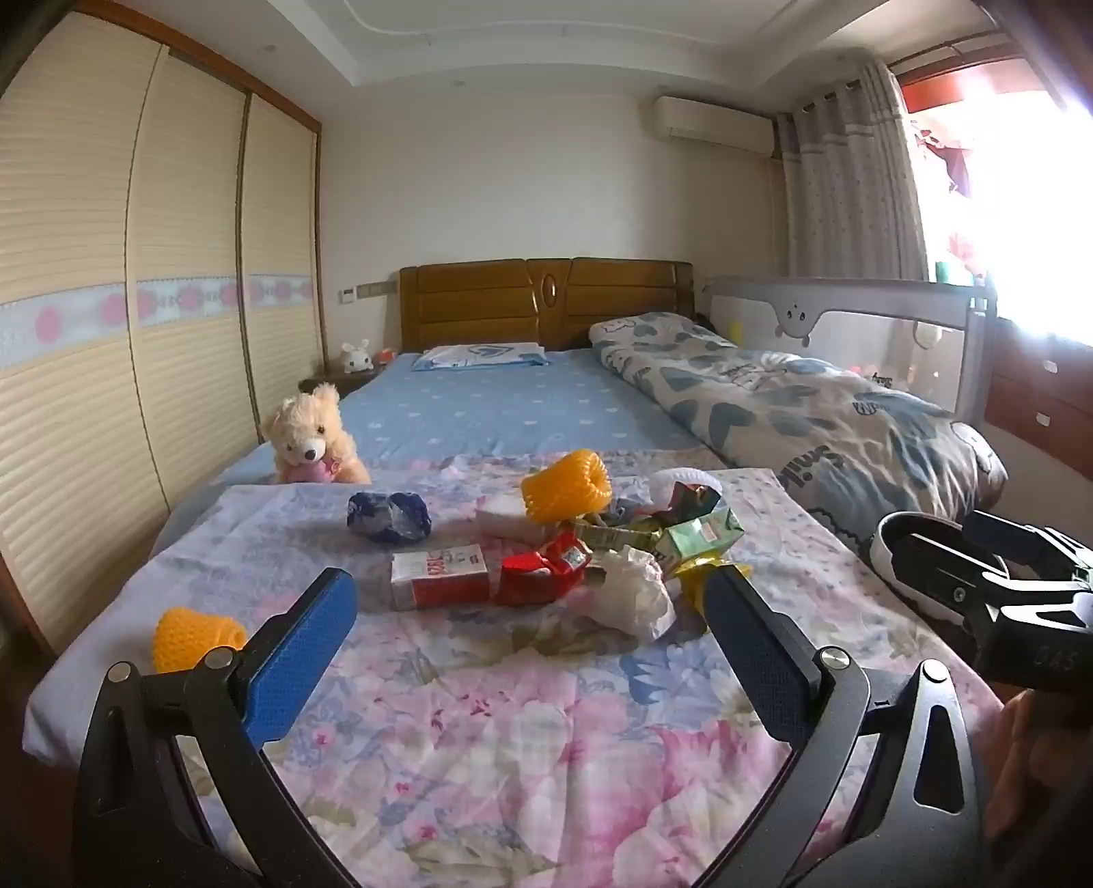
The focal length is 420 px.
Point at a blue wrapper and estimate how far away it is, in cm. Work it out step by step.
Location: (390, 518)
Edges: (387, 543), (391, 493)
Apparent span = √((391 - 387)² + (543 - 493)²) = 50 px
Actual span ≈ 5.5 cm
Depth = focal length · actual span / apparent span = 420 · 5.5 / 50 = 46.2 cm
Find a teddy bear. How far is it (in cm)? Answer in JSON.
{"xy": [311, 445], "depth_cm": 59.8}
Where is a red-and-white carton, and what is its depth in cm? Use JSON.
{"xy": [441, 581], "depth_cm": 33.8}
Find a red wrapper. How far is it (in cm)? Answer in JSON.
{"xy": [544, 578], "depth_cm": 32.1}
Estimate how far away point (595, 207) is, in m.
2.227
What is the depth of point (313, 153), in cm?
200.2
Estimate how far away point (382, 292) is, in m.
2.390
